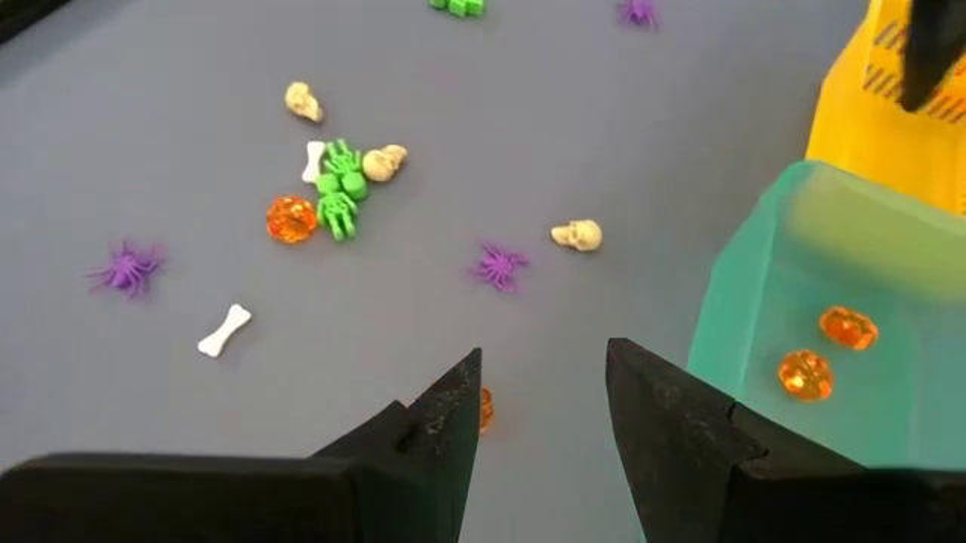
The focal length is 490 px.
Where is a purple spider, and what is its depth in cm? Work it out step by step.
Pixel: (126, 276)
Edge pixels: (120, 290), (130, 245)
Apparent span = √((130 − 120)² + (290 − 245)²) = 46 px
Physical span ≈ 2.3 cm
Distance from the camera = focal length × physical span ÷ apparent span = 490 × 2.3 ÷ 46 = 24.5 cm
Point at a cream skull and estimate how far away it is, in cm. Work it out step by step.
Pixel: (578, 234)
Edge pixels: (551, 235), (601, 235)
Apparent span = 601 − 551 = 50 px
Physical span ≈ 2.5 cm
Distance from the camera = focal length × physical span ÷ apparent span = 490 × 2.5 ÷ 50 = 24.5 cm
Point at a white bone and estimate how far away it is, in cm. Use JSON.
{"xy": [213, 344], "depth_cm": 21.5}
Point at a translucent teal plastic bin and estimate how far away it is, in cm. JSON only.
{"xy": [839, 243], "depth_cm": 23.8}
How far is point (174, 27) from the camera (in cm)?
29.0
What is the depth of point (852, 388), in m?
0.240
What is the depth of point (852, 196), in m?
0.213
